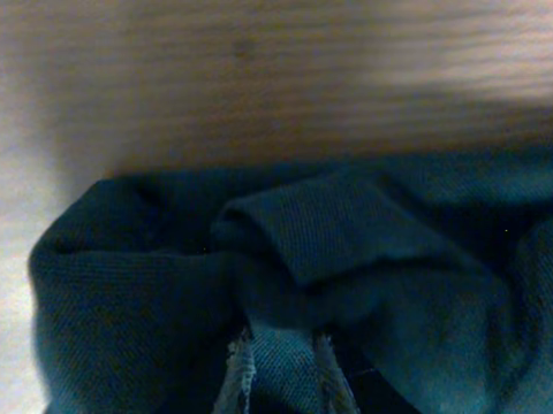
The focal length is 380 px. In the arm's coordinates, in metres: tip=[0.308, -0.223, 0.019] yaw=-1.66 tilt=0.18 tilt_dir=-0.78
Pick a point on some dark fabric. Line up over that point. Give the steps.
Dark fabric: at (419, 252)
Where the gripper would land: (279, 340)
Offset right in the picture ≈ 0.038 m
Offset up in the picture ≈ 0.019 m
Picture right, in the arm's axes = (cos(yaw), sin(yaw)) = (cos(-1.66), sin(-1.66)) = (-0.089, -0.996)
Picture up, in the arm's axes = (-sin(yaw), cos(yaw)) = (0.996, -0.089)
Move = offset right × picture right + offset up × picture up = 0.038 × (-0.089, -0.996) + 0.019 × (0.996, -0.089) = (0.016, -0.040) m
Target = tip + move = (0.308, -0.223) + (0.016, -0.040) = (0.324, -0.263) m
Distance to move = √(0.016² + (-0.040)²) = 0.043 m
Lined up already (within 0.02 m)? 0.043 ≥ 0.02, so no
